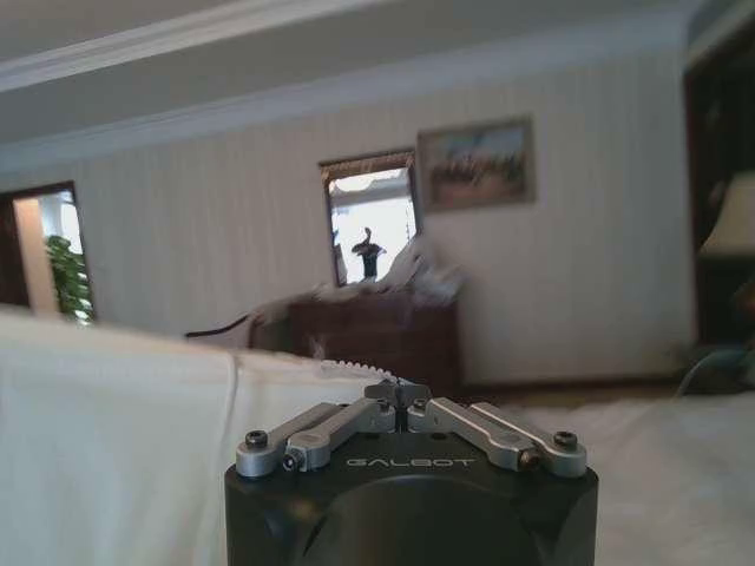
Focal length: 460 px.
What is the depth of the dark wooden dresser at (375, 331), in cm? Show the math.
Physical size ≈ 120.4 cm
Opposite edges: (289, 310), (459, 353)
Size in the image = √((459 - 289)² + (353 - 310)²) = 175 px
Distance = focal length × physical size / size in the image = 460 × 120.4 / 175 = 316.5 cm
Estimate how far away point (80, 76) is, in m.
2.878
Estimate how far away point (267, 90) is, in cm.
354.2
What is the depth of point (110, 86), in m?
3.099
